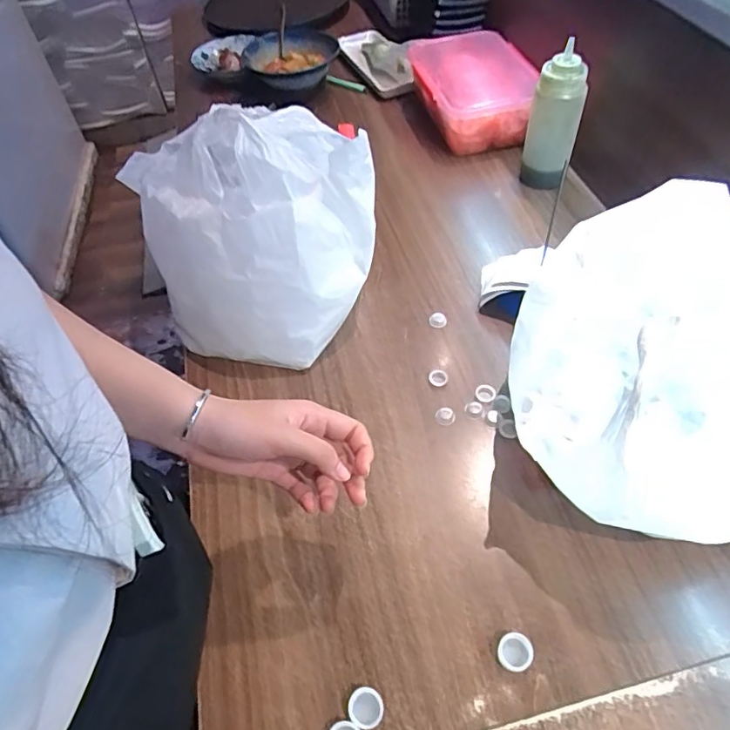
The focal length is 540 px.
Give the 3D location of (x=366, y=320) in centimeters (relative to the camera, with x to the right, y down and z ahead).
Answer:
(0.2, -5.5, 66.2)

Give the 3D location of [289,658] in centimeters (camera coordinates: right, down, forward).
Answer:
(-6.0, 23.5, 43.4)

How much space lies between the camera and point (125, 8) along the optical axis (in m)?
2.045

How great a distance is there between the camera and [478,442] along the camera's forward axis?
54.4 centimetres

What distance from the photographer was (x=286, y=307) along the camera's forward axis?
57.3 centimetres

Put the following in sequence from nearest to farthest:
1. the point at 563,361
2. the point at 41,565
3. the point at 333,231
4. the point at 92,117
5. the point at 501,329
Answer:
1. the point at 41,565
2. the point at 563,361
3. the point at 333,231
4. the point at 501,329
5. the point at 92,117

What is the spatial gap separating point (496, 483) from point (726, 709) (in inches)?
9.06

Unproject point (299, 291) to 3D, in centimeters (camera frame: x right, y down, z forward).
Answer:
(-6.8, -7.7, 56.4)

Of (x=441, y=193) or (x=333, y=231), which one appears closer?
(x=333, y=231)

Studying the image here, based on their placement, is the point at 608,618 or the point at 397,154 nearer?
the point at 608,618

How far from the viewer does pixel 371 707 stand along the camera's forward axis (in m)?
0.404

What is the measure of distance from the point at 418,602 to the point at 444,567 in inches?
1.47

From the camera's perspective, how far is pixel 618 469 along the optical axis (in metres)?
0.400

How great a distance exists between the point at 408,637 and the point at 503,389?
0.263 metres

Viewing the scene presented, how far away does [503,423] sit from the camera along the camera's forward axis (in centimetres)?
55.3

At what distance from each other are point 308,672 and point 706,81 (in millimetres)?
748

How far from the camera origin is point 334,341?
24.71 inches

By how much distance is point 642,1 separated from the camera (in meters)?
0.669

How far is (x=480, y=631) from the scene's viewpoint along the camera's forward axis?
0.439m

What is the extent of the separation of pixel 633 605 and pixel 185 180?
1.989ft

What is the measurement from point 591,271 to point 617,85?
0.441 meters

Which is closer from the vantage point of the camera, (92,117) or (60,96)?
(60,96)

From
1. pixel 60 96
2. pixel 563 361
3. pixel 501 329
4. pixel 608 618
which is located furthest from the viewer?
pixel 60 96
